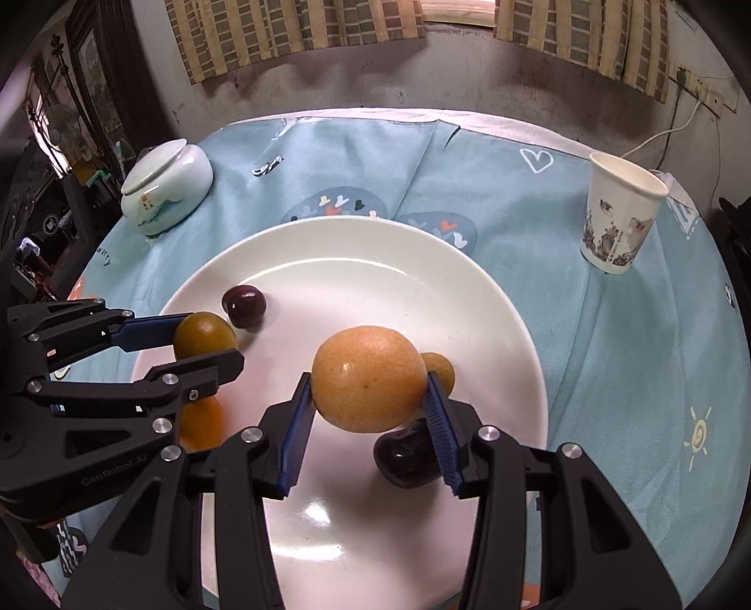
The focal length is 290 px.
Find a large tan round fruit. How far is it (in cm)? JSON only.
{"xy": [369, 377], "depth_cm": 9.7}
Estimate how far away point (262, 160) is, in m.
0.33
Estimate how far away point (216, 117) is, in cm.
91.8
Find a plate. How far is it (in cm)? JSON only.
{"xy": [353, 541], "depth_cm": 11.3}
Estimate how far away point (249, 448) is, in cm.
6.7
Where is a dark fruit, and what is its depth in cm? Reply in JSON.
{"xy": [243, 303], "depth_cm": 17.7}
